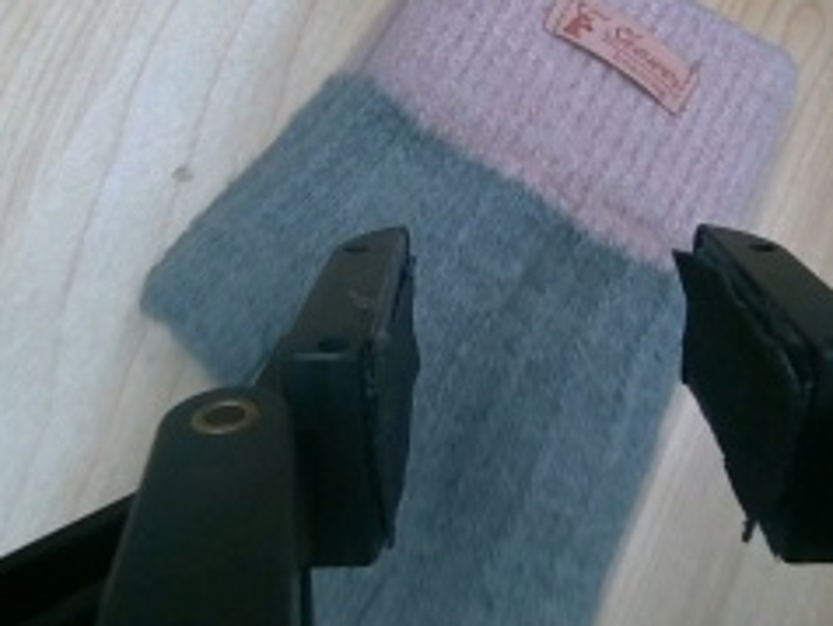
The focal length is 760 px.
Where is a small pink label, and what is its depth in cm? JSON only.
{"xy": [586, 19], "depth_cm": 14.8}
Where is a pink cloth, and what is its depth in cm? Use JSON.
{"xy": [645, 173], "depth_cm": 15.0}
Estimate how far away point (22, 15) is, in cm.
16.8
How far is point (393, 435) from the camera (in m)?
0.087
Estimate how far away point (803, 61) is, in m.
0.195
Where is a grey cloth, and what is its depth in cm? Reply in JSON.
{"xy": [456, 624], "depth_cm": 14.6}
